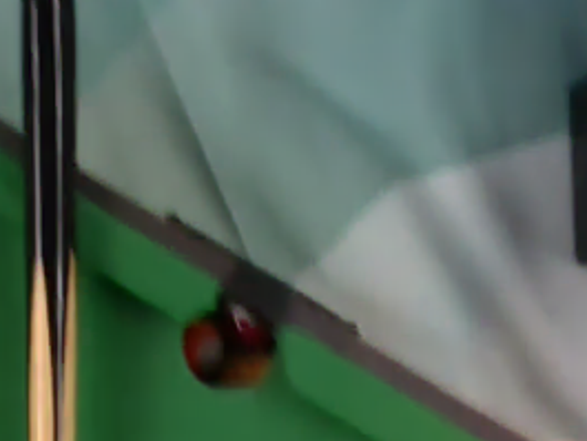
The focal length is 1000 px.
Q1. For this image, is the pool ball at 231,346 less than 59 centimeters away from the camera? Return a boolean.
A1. true

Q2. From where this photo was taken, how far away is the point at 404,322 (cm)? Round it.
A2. Approximately 44 centimeters.

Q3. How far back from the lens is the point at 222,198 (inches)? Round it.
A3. 17 inches, roughly.

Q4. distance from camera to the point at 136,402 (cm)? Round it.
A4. Maybe 38 centimeters.

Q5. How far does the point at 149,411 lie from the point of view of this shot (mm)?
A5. Looks like 378 millimeters.

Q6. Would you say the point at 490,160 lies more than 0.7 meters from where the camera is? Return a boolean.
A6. false

